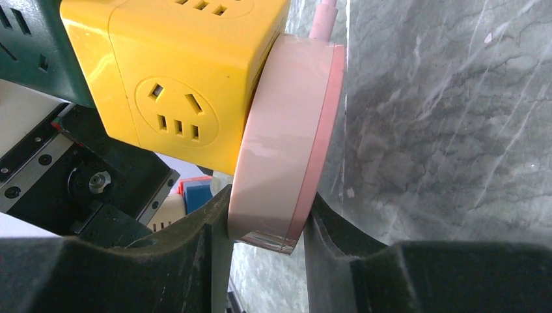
Along the camera's viewing axis, the surface at (69, 194) is 6.4 inches out.
Looking through the camera, the surface at (127, 134) is about 4.5 inches away.
From where the picture was taken, the surface at (467, 19) is about 4.1 inches away.
Between the surface at (126, 186) and the surface at (360, 168), the one closer to the camera is the surface at (360, 168).
